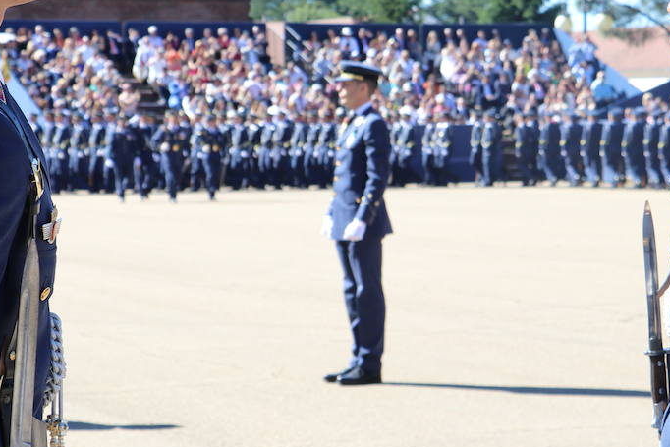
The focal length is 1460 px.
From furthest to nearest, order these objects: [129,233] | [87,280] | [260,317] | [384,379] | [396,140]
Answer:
[396,140] > [129,233] > [87,280] > [260,317] > [384,379]

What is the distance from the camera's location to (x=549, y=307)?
11.8 m

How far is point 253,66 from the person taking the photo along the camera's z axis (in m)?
37.6

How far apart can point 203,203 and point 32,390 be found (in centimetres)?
2510

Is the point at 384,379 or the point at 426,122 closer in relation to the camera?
the point at 384,379

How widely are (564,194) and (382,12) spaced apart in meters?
39.9

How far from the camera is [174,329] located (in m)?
10.7

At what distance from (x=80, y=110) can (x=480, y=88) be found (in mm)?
11352

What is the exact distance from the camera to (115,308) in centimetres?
1188

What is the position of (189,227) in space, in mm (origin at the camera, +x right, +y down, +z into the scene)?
(-2052, 55, 20581)

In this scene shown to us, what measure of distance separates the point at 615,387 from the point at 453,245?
906 centimetres

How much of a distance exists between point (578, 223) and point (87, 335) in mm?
11942

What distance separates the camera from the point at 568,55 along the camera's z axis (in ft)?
134

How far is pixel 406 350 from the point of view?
10.00 metres

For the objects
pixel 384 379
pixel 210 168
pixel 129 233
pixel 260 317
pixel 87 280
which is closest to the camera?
pixel 384 379

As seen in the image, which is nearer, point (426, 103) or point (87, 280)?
point (87, 280)

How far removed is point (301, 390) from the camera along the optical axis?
27.8 feet

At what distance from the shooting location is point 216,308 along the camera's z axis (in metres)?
11.8

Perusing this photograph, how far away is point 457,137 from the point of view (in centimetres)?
3565

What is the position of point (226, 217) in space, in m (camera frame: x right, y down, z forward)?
(-1.69, -0.09, 22.80)

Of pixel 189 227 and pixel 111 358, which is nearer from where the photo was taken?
pixel 111 358

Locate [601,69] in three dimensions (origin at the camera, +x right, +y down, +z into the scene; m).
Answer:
(7.31, -4.23, 40.14)

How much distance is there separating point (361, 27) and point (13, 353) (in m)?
38.3
